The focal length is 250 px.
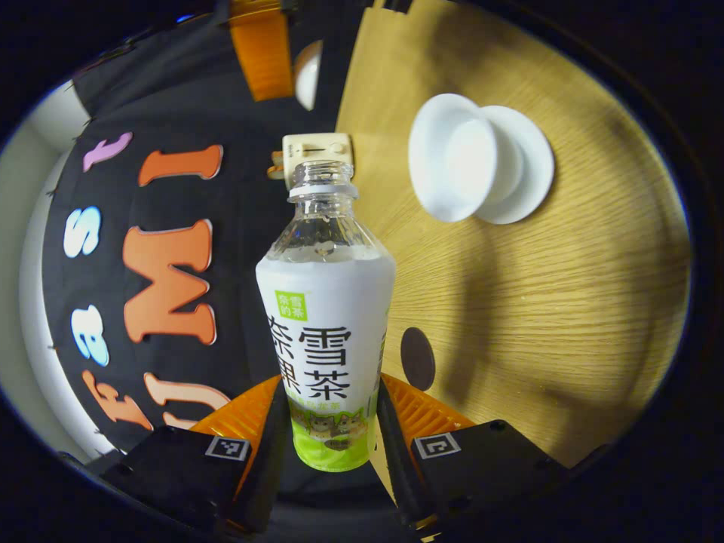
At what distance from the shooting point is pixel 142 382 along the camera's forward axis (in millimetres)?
372

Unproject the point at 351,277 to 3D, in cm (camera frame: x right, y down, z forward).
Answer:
(-0.3, 0.2, 7.6)

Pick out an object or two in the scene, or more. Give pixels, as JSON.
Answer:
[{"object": "teacup", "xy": [458, 166]}, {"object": "water bottle", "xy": [326, 332]}]

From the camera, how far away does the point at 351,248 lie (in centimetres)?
8.3

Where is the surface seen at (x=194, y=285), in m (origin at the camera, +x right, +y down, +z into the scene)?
(-0.396, 0.037, 0.472)

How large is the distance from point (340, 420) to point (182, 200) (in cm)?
70.4

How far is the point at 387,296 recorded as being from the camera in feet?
0.29

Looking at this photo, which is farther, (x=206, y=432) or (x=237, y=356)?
(x=237, y=356)

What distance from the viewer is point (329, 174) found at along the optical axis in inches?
3.56

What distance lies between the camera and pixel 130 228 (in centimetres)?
43.5

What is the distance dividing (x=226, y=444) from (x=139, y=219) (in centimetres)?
74.3

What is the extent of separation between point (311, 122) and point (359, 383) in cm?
68.1

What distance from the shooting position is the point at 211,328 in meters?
0.47

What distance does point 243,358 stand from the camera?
480 millimetres

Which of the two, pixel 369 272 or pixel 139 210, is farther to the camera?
pixel 139 210

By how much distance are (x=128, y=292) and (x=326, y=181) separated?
0.67m

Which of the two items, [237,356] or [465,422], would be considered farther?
[237,356]

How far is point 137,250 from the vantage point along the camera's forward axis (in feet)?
1.42
